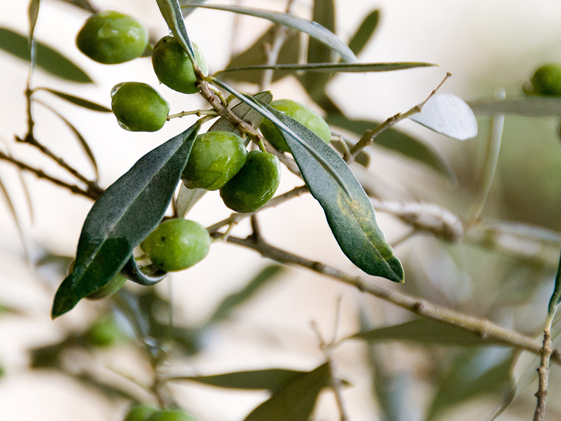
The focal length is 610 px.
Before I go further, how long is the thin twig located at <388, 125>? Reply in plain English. 3.7 centimetres, roughly.
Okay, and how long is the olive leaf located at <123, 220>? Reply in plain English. About 5.5 centimetres.
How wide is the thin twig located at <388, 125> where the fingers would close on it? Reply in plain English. Looks like 0.2 centimetres.
